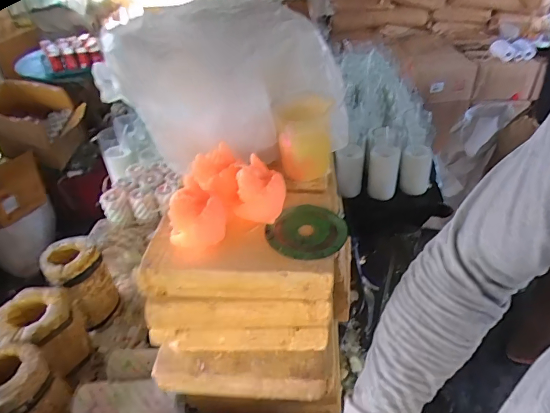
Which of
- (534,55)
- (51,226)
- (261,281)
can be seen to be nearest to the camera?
(261,281)

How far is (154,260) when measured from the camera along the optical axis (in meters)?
0.427

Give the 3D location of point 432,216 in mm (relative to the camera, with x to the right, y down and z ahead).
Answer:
(408, 27, 1004)

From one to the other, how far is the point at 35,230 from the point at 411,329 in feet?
6.087

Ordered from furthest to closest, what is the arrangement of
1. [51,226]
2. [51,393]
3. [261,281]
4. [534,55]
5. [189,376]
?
[534,55]
[51,226]
[51,393]
[189,376]
[261,281]

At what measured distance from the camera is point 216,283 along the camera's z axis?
1.377 ft

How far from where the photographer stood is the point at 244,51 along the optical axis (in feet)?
1.536

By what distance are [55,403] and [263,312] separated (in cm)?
33.2

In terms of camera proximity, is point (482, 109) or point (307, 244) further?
point (482, 109)

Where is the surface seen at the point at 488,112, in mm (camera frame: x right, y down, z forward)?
(926, -408, 1672)

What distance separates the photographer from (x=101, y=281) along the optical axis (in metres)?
0.690

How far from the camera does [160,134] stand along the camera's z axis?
19.56 inches

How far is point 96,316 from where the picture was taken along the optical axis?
2.234ft

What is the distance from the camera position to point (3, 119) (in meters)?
1.661

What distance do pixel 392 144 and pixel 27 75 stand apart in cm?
188.1

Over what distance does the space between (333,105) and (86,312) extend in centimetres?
51.7

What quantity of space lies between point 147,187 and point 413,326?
63.8 cm

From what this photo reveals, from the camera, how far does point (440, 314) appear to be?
0.383m

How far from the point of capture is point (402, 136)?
973 mm

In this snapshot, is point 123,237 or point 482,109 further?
point 482,109

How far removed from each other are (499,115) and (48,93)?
206.6 cm

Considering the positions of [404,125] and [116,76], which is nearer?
[116,76]

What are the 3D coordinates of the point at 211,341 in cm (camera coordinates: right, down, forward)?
(-7.5, 16.0, 46.6)
